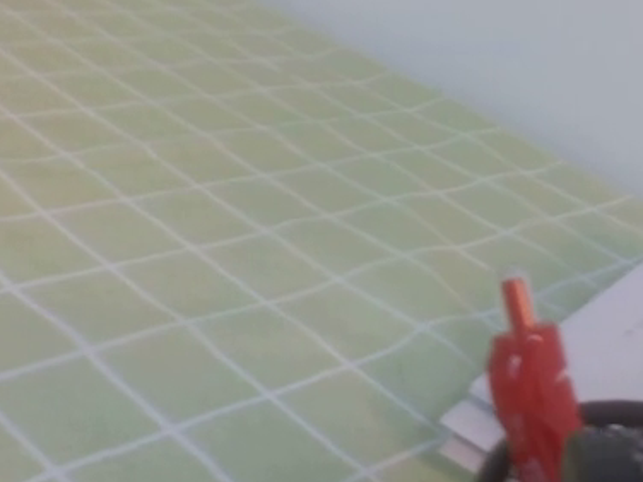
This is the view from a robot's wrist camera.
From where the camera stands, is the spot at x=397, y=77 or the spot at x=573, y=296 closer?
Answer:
spot at x=573, y=296
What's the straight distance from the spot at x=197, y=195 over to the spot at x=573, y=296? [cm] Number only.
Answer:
17.6
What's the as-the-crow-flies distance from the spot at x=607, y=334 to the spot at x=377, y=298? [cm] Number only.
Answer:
9.6
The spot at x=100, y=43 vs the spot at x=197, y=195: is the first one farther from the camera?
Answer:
yep
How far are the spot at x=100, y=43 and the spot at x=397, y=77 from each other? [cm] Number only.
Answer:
19.2
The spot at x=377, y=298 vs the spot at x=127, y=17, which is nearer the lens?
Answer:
spot at x=377, y=298
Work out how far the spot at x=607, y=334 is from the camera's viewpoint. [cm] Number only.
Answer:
37.2
